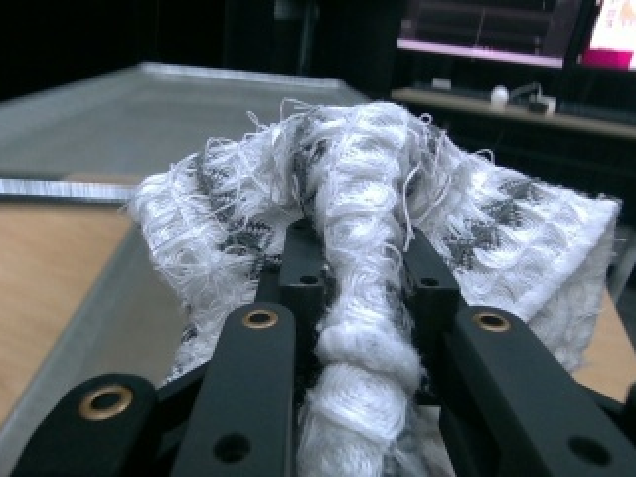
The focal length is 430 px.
- camera depth of pixel x=468, y=253: 112 millimeters
- nearer the camera, pixel x=207, y=38 or pixel x=48, y=364: pixel x=48, y=364
- viewer distance to pixel x=307, y=311: 80 millimeters
- pixel x=283, y=32 observed depth: 1923 millimeters
- depth to pixel x=237, y=52: 1594 millimeters
- pixel x=48, y=364 ↔ pixel x=207, y=38 distance: 1451 millimeters
